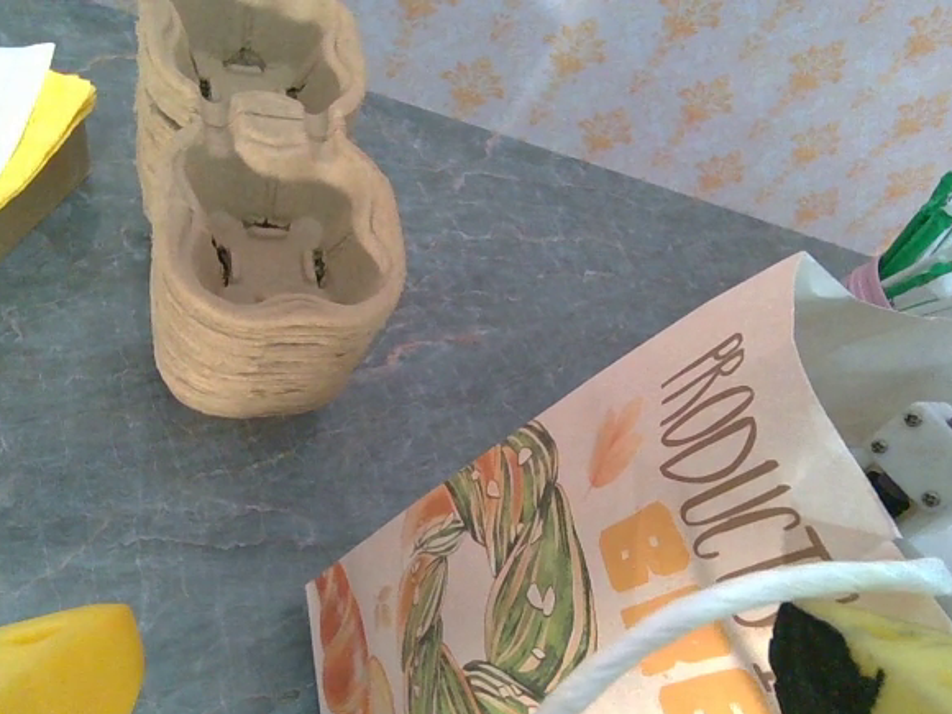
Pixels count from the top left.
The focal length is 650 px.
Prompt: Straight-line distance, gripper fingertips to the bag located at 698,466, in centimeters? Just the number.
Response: 8.6

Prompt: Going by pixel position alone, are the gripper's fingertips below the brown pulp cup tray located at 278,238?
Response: yes

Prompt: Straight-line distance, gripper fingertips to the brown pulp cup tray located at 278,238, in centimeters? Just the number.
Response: 26.8

